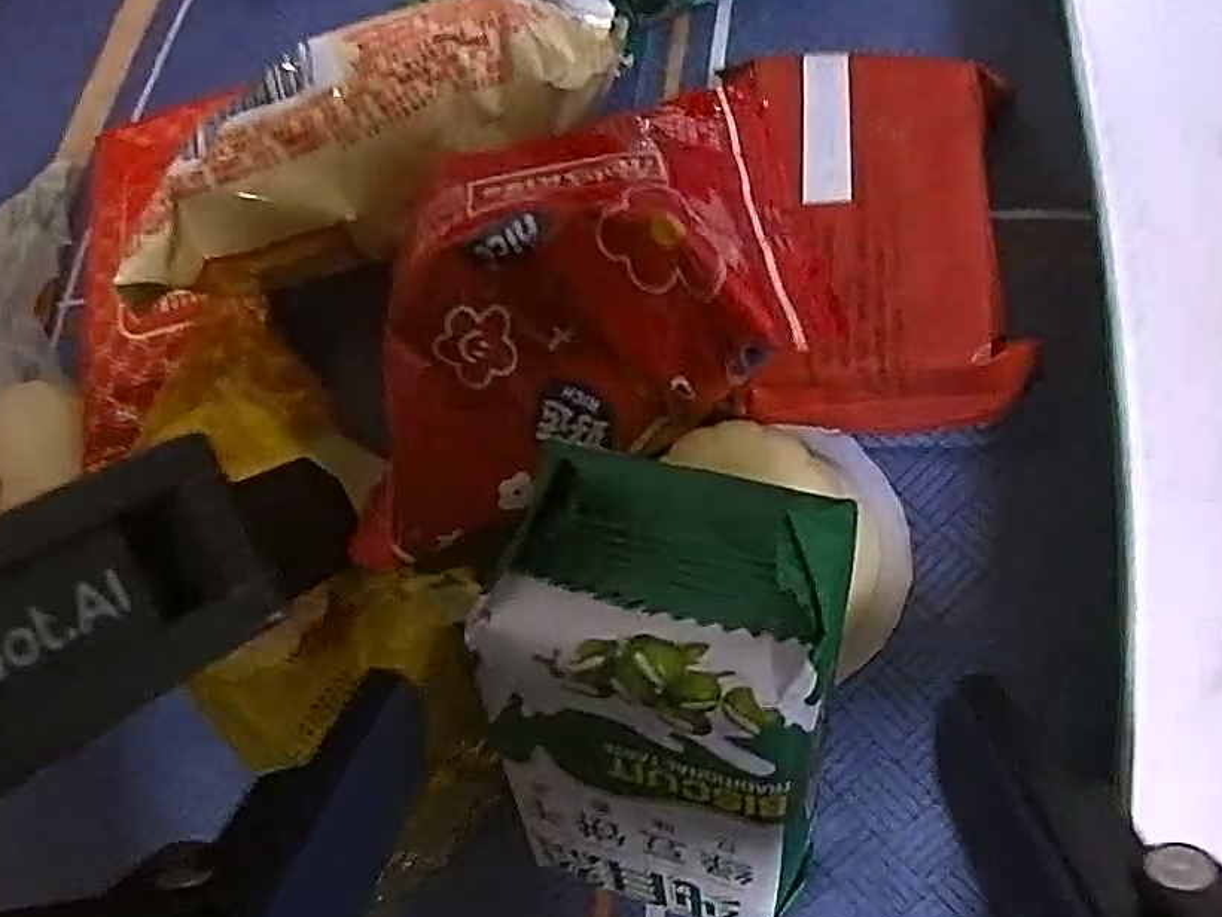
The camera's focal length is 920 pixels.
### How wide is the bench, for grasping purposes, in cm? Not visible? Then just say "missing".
missing

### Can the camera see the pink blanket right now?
no

